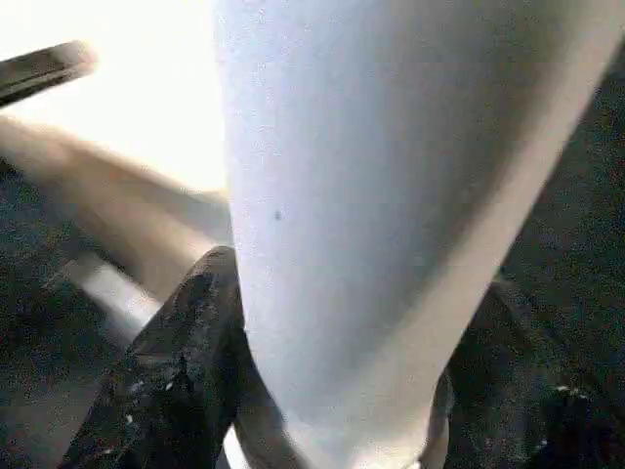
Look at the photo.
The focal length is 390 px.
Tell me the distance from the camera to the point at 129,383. 60 millimeters
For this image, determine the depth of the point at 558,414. 60 millimeters
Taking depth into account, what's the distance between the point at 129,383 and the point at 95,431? 8 millimeters
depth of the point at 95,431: 54 millimeters
